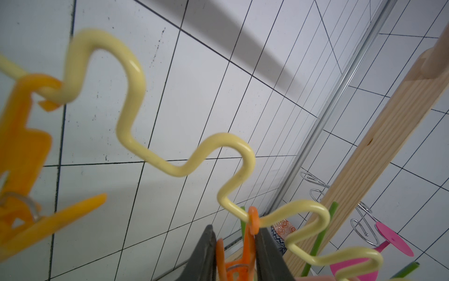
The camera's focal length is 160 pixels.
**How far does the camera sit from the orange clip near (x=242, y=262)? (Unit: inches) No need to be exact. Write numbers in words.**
Four inches.

